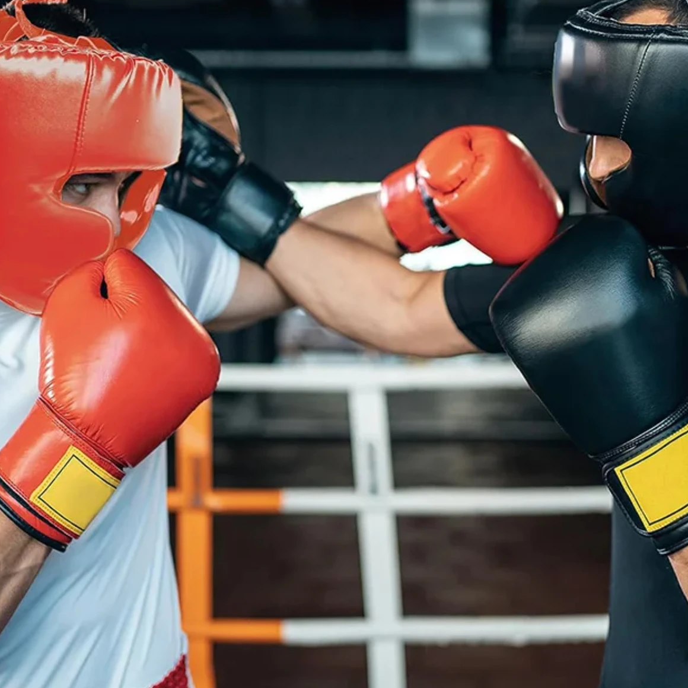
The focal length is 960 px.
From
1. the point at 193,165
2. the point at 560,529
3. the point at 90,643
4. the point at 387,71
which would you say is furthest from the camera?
the point at 387,71

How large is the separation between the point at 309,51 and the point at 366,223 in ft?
20.7

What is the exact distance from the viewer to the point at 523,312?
1057 mm

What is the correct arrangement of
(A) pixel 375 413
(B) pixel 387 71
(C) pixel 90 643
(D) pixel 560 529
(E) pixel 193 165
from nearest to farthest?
(C) pixel 90 643 < (E) pixel 193 165 < (A) pixel 375 413 < (D) pixel 560 529 < (B) pixel 387 71

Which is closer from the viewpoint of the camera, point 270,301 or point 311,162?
point 270,301

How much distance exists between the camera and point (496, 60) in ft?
24.3

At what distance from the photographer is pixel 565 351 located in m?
1.02

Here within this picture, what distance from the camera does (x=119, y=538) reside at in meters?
1.16

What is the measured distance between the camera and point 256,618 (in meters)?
3.70

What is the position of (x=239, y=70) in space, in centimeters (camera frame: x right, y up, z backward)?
(-83, 216, -757)

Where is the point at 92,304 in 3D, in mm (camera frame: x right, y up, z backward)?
(-255, 40, -974)

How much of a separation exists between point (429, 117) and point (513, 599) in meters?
4.55

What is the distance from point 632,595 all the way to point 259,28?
688 cm

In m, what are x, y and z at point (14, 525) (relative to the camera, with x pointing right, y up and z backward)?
(-0.31, -0.17, -0.90)

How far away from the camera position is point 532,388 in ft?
3.51

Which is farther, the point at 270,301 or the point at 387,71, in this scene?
the point at 387,71

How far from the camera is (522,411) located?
9.51 m

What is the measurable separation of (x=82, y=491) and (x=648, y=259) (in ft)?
2.10

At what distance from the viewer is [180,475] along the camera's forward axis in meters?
2.14

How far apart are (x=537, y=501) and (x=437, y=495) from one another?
22 centimetres

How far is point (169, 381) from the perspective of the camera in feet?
3.20

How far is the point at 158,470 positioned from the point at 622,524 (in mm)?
604

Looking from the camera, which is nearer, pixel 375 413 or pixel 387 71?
pixel 375 413
